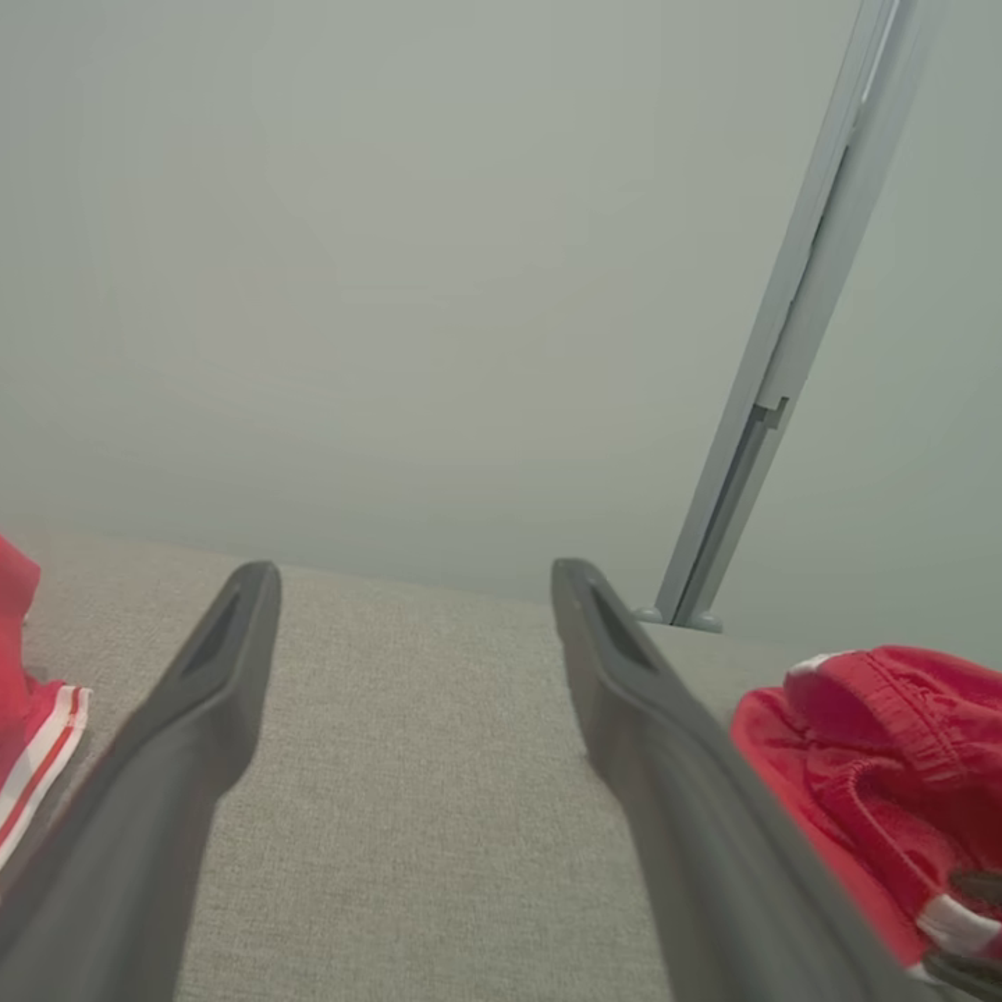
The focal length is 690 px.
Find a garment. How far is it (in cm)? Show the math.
Position in the image: (928, 753)
Edges: (944, 946), (992, 672)
Apparent size = sqrt((992 - 944)^2 + (946 - 672)^2) = 278 px
True size: about 10.6 cm
Distance from the camera = focal length * true size / apparent size = 690 * 10.6 / 278 = 26.3 cm
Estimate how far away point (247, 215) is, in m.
0.631
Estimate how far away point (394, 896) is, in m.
0.237
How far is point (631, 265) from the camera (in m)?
0.657
